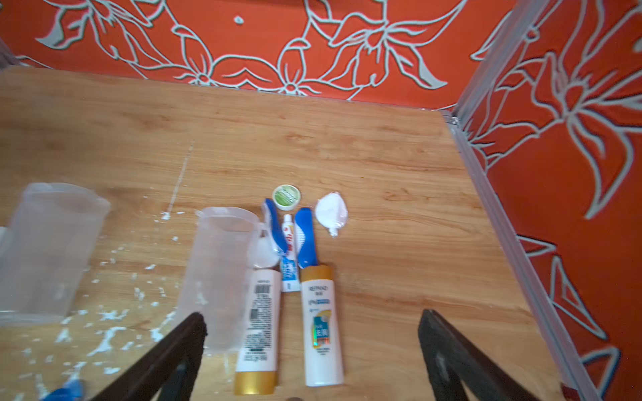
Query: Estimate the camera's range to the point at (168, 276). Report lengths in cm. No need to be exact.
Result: 30
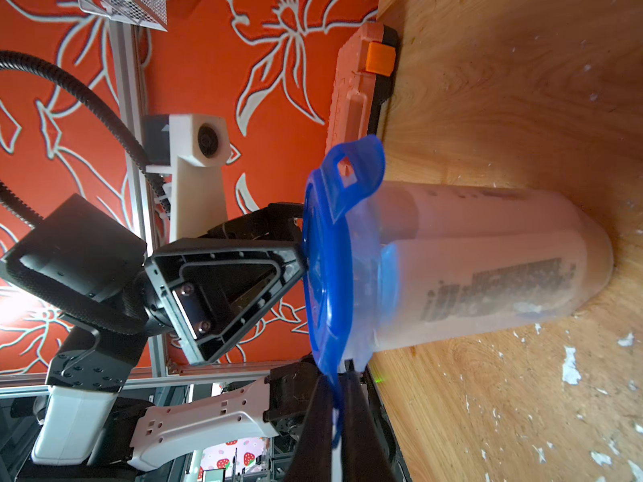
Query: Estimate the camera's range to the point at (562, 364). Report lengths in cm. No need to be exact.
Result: 15
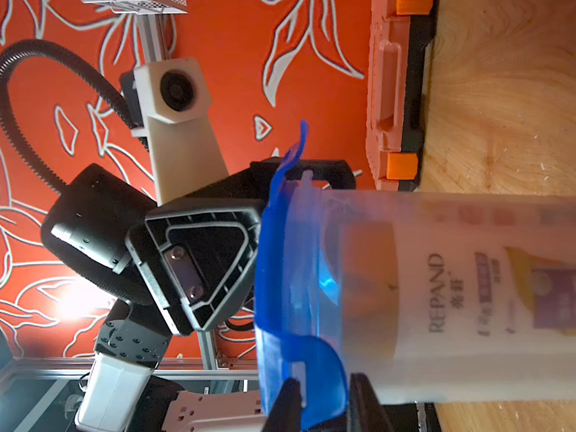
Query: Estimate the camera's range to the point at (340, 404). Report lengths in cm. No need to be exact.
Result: 10
